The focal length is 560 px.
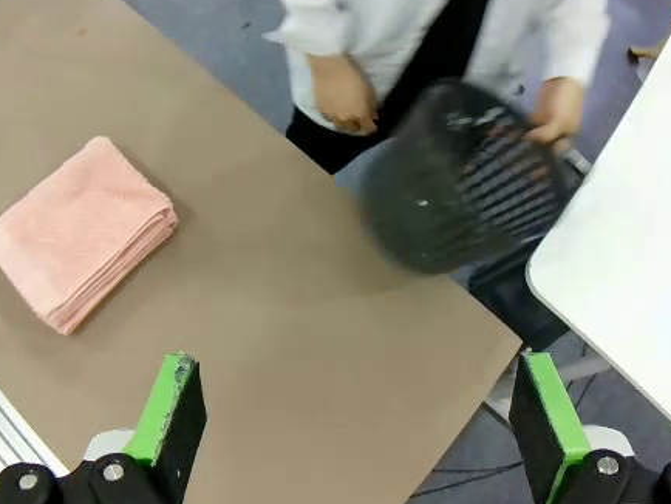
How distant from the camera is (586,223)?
37.12 inches

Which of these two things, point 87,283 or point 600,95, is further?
point 600,95

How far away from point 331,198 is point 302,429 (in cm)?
35.4

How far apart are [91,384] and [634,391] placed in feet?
5.892

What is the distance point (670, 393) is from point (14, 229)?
43.52 inches

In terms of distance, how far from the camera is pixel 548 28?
0.781 m

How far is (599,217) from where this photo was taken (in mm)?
952

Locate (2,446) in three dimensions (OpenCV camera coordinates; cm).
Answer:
(-55.8, 33.3, 78.2)

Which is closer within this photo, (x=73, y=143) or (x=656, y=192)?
(x=73, y=143)

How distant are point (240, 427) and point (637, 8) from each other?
2.973 meters

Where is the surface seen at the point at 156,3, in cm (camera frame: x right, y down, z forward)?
(-73.0, -100.0, 202.8)

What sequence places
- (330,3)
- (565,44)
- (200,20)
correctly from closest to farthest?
1. (330,3)
2. (565,44)
3. (200,20)

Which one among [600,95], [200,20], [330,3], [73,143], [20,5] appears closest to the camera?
[330,3]

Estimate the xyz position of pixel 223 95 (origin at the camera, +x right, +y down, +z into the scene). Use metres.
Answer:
(-0.191, -0.264, 0.905)

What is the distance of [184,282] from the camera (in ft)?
2.594

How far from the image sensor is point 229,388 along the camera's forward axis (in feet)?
2.463

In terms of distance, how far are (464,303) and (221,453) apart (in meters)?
0.424

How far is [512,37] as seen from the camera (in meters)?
0.758

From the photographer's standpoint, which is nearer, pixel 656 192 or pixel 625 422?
pixel 656 192

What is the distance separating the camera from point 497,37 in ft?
2.431

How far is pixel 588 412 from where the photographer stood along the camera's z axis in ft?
5.647

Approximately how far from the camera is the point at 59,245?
0.719 metres

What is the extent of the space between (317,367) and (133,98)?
53.8cm
